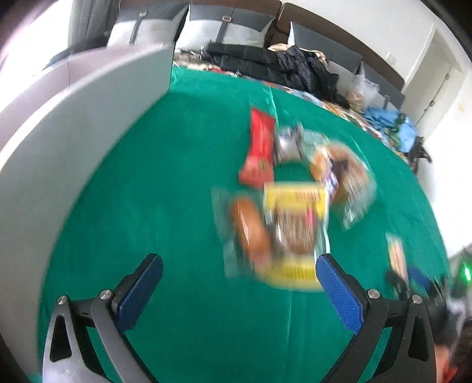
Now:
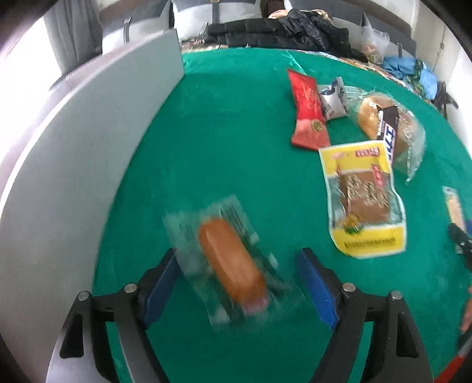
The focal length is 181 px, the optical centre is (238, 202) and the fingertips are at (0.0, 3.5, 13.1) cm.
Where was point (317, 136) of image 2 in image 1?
[263, 174]
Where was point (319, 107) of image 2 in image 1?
[271, 148]
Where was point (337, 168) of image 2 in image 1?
[275, 205]
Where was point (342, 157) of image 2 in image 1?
[282, 197]
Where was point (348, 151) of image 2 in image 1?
[289, 192]
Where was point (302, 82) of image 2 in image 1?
[261, 122]
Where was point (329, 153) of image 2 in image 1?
[272, 191]
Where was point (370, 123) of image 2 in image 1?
[319, 170]
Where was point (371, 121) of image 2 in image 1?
[321, 169]
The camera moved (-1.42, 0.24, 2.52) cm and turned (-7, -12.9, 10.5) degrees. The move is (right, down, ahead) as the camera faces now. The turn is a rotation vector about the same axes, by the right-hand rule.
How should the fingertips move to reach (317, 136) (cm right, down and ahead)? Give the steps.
Same point in image 1: (263, 174)
Lens distortion: too large to triangulate
Depth by eye ≈ 15.3 cm
Right of the camera ≈ 7.6 cm
Down from the camera ≈ -6.3 cm
Offset = (right, down, depth) − fingertips = (7.6, -6.3, 15.3) − (0.0, 3.5, 13.1) = (7.6, -9.8, 2.2) cm
Is that point where the fingertips would close? no
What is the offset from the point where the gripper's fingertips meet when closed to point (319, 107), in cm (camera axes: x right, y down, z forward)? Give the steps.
Same point in image 1: (271, 148)
Lens distortion: too large to triangulate
Depth by eye ≈ 15.6 cm
Right of the camera ≈ 8.5 cm
Down from the camera ≈ -9.9 cm
Offset = (right, down, depth) − fingertips = (8.5, -9.9, 15.6) − (0.0, 3.5, 13.1) = (8.5, -13.4, 2.5) cm
Is that point where the fingertips would close? no
